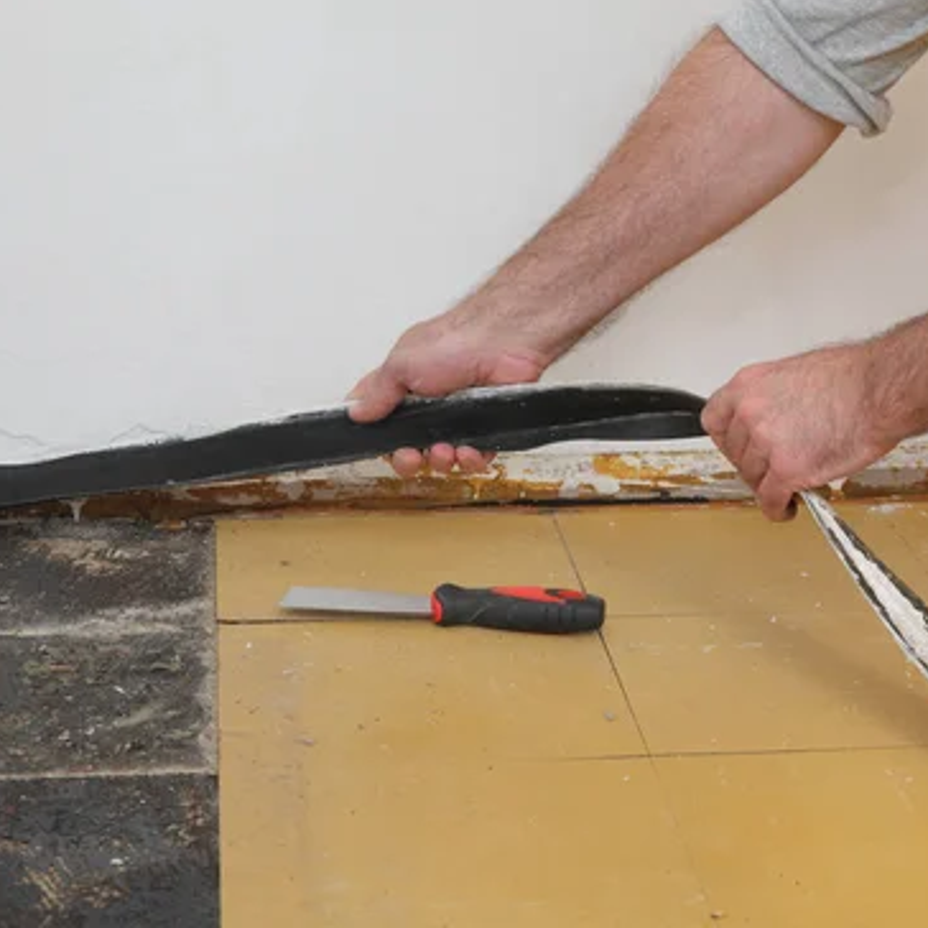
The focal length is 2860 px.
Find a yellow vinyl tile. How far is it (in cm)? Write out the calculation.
Position in the image: (419, 694)
Edges: (220, 684), (628, 710)
Apparent span = √((628 - 220)² + (710 - 684)²) = 409 px
True span ≈ 27.7 cm
Depth = focal length × true span / apparent span = 2860 × 27.7 / 409 = 193.7 cm
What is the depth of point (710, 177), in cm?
199.9
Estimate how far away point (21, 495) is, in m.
2.139
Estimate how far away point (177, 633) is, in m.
2.005
